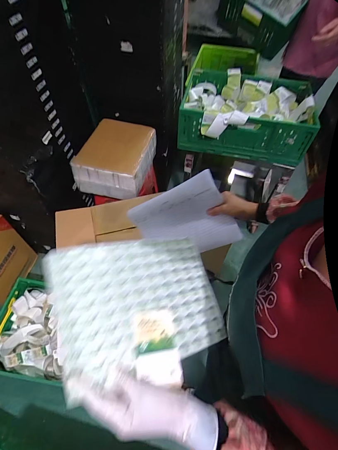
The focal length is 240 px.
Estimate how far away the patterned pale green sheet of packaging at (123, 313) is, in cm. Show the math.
Endpoints: (57, 344), (222, 317)
Actual size ≈ 27.5 cm
Size in the image = √((222 − 57)² + (344 − 317)²) = 167 px
Distance = focal length × actual size / size in the image = 240 × 27.5 / 167 = 39.5 cm
